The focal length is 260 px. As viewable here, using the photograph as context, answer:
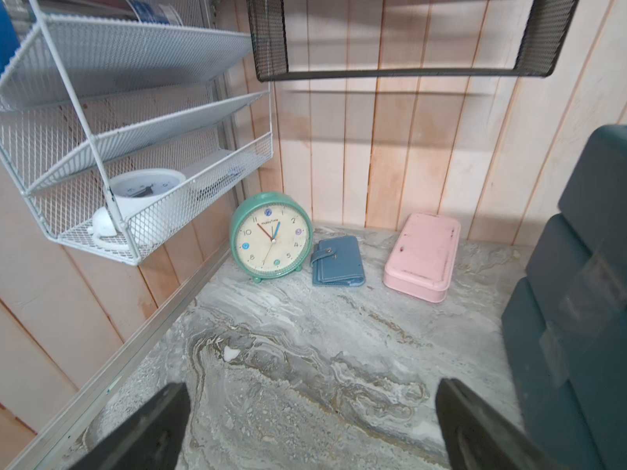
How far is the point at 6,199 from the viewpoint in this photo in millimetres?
246

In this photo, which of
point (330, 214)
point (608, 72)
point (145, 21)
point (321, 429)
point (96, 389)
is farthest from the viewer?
point (330, 214)

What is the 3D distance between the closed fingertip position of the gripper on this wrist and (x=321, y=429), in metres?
0.195

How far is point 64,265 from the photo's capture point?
0.305m

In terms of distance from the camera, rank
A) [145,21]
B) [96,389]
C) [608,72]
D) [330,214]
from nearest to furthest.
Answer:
[145,21]
[96,389]
[608,72]
[330,214]

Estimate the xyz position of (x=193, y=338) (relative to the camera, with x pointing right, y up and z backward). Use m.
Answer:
(-0.155, -0.126, -0.337)

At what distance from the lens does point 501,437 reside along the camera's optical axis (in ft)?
0.210

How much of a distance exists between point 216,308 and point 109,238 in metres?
0.155

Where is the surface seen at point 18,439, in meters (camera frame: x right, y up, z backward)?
(-0.316, -0.205, -0.274)

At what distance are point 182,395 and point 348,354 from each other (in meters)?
0.253

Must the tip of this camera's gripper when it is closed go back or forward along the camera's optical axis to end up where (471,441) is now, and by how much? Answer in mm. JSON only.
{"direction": "back", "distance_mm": 19}

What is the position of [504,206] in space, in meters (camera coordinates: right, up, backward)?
(0.341, 0.048, -0.474)

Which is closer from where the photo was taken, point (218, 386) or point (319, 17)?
point (218, 386)

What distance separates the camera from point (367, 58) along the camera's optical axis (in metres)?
0.437

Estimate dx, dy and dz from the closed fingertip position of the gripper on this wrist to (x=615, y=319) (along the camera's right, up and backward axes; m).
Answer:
(0.185, 0.004, -0.067)

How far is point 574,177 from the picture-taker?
227 millimetres

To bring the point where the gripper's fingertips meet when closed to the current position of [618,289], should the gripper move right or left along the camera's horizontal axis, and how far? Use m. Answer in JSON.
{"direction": "right", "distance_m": 0.189}

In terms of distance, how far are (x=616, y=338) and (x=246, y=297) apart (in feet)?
1.204

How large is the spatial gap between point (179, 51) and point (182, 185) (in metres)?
0.149

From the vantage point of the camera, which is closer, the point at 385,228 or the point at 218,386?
the point at 218,386

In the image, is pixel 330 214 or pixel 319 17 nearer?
pixel 319 17

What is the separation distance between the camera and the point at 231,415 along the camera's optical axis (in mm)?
261

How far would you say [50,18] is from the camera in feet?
0.542

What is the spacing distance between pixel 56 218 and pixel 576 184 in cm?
49.7

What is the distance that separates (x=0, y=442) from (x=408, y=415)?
412 millimetres

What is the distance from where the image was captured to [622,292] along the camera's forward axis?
15.9cm

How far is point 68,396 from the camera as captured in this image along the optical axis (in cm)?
32.0
